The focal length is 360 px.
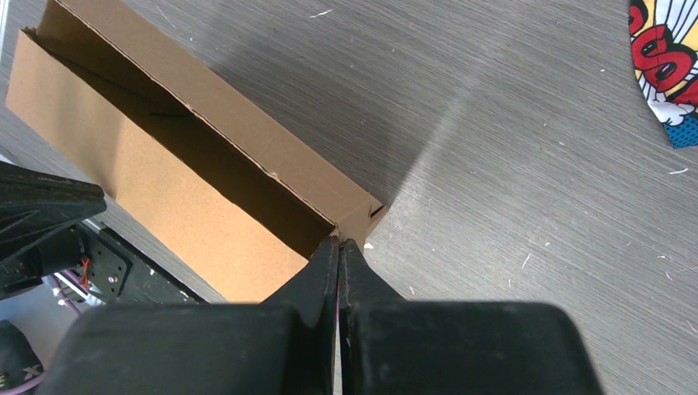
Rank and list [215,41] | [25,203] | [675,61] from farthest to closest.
[215,41], [675,61], [25,203]

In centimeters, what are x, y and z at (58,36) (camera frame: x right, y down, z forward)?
(-19.2, -11.1, 23.6)

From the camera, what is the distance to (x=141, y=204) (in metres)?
0.230

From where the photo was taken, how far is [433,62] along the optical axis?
32.9cm

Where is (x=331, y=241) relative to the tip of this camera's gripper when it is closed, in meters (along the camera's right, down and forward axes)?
(-0.002, -0.003, -0.013)

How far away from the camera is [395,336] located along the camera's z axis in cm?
3.2

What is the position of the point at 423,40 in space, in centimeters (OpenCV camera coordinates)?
(7.3, -15.0, 32.8)

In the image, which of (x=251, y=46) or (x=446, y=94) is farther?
(x=251, y=46)

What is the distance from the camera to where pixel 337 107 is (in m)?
0.365

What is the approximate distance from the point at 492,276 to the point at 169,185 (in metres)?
0.296

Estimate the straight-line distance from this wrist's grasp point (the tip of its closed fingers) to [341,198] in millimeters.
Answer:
29

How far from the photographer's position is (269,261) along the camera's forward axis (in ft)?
0.678

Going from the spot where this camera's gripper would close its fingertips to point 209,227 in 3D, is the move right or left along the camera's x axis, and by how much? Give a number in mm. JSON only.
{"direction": "left", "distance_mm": 79}

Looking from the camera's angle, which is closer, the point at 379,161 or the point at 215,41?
the point at 379,161

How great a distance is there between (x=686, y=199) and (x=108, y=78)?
456 mm

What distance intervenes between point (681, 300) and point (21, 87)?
54.2 centimetres

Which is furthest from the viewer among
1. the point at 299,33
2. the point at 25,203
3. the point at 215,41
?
the point at 215,41

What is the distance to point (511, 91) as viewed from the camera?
31.3cm

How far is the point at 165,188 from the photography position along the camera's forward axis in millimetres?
220

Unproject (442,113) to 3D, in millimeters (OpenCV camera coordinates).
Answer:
(92, -83, 335)

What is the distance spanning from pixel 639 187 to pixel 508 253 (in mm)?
118

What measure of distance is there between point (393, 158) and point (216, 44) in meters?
0.236

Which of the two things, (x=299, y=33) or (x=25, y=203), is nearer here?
(x=25, y=203)

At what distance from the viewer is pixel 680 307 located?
304 mm

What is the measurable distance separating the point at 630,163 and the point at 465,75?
0.515ft

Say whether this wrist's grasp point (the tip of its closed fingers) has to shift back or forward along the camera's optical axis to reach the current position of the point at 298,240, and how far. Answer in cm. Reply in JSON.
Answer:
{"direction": "forward", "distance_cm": 5.8}

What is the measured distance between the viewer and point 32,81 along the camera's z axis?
239 mm
